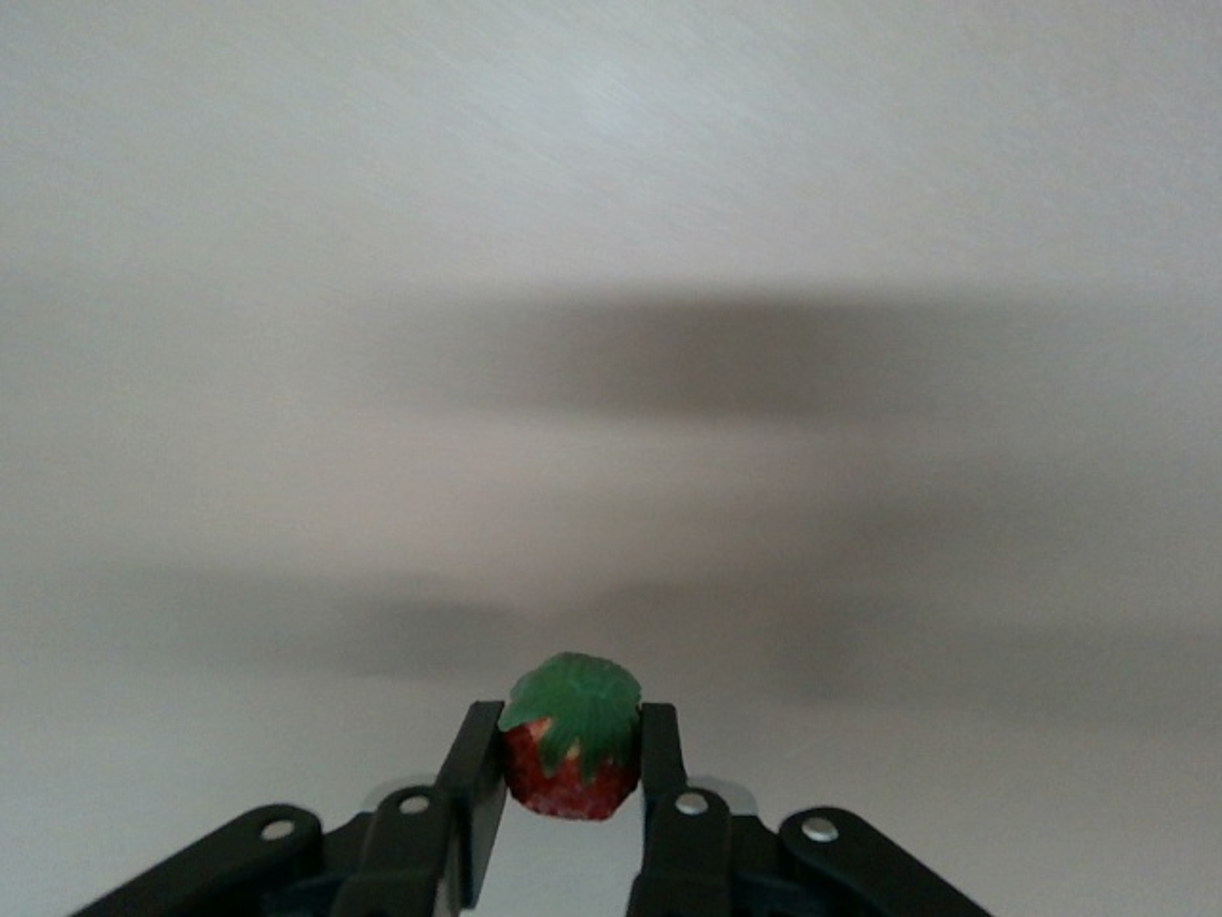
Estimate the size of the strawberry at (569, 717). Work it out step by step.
Physical size: about 3.2 cm
Opposite edges: (567, 818), (571, 654)
Size in the image = sqrt((571 - 567)^2 + (818 - 654)^2) = 164 px
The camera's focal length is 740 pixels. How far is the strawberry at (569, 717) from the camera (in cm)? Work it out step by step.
Distance from the camera = focal length * physical size / size in the image = 740 * 3.2 / 164 = 14.4 cm
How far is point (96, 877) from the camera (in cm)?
26.4
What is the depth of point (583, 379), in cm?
19.0
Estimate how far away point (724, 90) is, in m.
0.166
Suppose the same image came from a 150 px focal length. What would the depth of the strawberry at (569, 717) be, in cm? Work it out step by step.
Distance from the camera = focal length * physical size / size in the image = 150 * 3.2 / 164 = 2.9 cm
